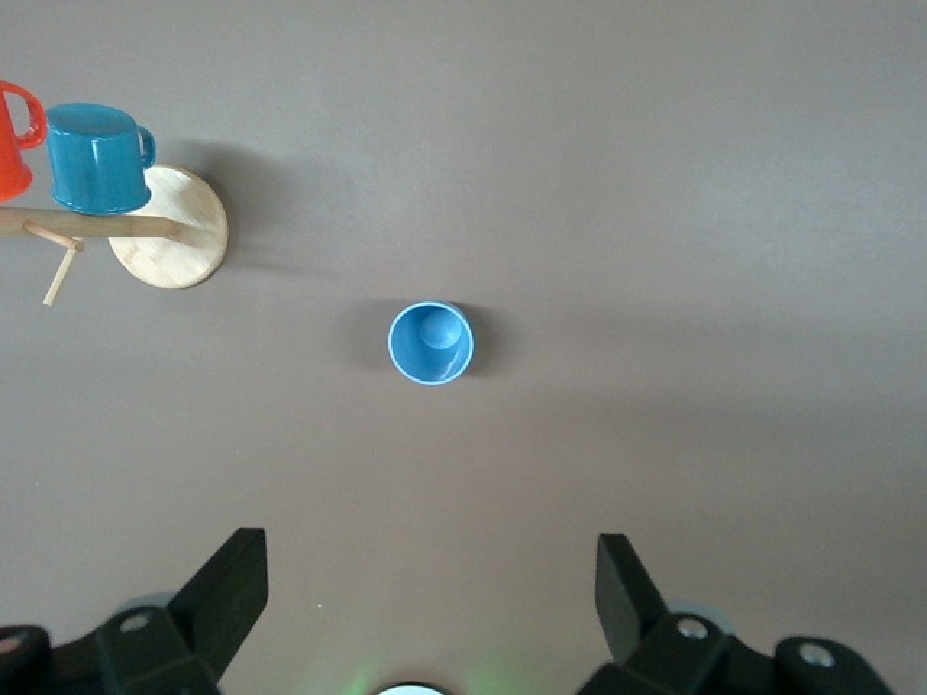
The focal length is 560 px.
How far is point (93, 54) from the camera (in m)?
0.579
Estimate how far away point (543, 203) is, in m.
0.596
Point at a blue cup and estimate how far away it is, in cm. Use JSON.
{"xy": [102, 152], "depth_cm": 44.7}
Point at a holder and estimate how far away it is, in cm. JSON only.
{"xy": [171, 242], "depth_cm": 60.0}
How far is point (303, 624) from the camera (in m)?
0.699
